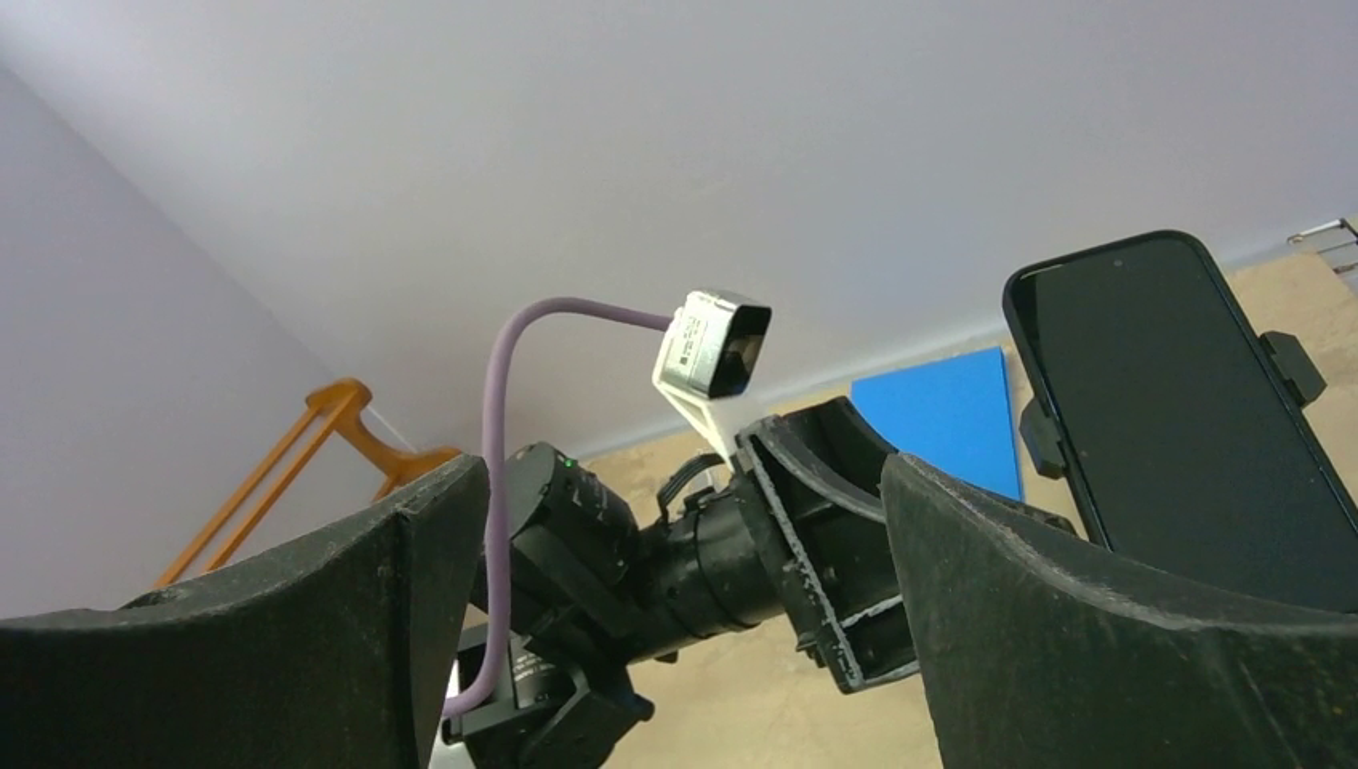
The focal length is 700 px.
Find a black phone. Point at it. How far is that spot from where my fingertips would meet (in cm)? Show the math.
Where the fingertips would meet: pixel (684, 467), depth ≈ 15.0 cm
Black phone: pixel (1209, 492), depth ≈ 23.8 cm
Forward = object depth - fingertip depth = 23.8 - 15.0 = 8.8 cm
Right of the fingertips ≈ 18.1 cm
Down from the fingertips ≈ 1.8 cm
Straight-line distance = √(forward² + right² + down²) = √(8.8² + 18.1² + 1.8²) = 20.2 cm
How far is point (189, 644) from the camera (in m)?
0.061
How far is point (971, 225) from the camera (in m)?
0.694
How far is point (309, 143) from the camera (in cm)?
75.8
